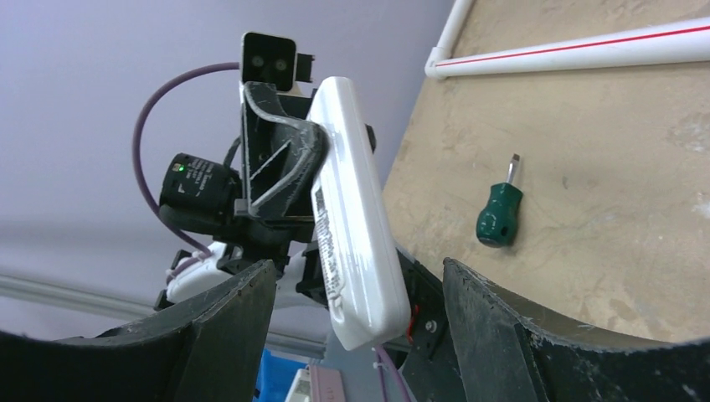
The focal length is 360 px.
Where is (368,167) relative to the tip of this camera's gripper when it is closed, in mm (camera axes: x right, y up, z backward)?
(5, 43, -12)

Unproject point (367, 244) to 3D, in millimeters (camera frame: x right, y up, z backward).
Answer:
(2, -15, -142)

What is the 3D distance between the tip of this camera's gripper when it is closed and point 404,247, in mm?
411

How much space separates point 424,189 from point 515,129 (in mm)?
187

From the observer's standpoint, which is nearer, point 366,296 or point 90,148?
point 366,296

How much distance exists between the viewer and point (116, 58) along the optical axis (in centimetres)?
60.3

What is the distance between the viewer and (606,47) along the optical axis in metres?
0.272

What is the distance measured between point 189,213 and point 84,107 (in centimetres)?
48.3

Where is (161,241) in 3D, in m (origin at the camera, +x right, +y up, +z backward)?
(-0.376, -0.067, -0.677)

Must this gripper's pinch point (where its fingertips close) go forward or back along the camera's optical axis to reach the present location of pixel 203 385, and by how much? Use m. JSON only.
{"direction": "back", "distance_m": 0.068}

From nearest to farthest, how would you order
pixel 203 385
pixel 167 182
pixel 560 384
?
pixel 560 384, pixel 203 385, pixel 167 182

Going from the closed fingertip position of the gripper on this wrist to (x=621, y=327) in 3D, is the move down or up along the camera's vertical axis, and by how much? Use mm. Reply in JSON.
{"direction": "down", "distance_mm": 49}

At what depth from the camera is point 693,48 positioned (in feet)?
0.712

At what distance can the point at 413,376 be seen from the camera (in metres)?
0.419

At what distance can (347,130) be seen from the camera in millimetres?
168

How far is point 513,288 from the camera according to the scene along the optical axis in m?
0.319

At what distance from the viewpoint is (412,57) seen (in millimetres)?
704

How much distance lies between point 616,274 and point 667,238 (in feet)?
0.122

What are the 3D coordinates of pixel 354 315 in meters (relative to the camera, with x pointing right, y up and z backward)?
(-0.003, -0.043, -0.142)

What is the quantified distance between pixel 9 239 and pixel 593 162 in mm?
873

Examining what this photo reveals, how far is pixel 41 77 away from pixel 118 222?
0.262 metres

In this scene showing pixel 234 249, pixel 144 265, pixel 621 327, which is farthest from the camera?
pixel 144 265

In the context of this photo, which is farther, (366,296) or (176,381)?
(366,296)

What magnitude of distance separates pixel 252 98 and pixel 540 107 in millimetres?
276

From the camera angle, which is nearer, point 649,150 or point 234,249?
point 649,150

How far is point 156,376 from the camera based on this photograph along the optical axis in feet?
0.203

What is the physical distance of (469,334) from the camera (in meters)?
0.109
